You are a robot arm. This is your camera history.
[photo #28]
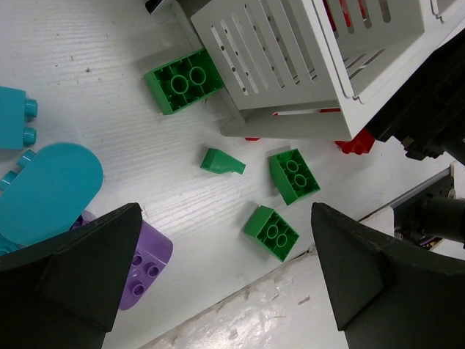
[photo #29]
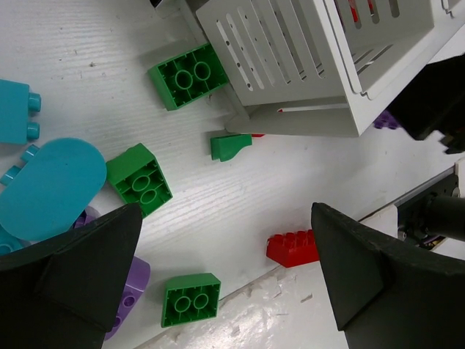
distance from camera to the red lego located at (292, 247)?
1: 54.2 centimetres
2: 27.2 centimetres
2

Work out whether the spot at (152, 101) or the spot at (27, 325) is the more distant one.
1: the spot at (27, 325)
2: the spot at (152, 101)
2

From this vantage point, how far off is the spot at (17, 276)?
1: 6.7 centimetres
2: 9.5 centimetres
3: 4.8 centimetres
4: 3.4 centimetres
1

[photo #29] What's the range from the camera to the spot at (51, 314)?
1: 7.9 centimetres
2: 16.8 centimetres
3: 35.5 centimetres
1

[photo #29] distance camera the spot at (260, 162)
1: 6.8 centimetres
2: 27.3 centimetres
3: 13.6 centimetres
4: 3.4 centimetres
2

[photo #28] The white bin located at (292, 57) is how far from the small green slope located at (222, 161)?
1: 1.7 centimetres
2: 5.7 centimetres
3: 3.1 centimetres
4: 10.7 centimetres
4

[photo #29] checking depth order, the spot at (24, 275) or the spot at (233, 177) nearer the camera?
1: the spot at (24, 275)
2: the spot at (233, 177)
1

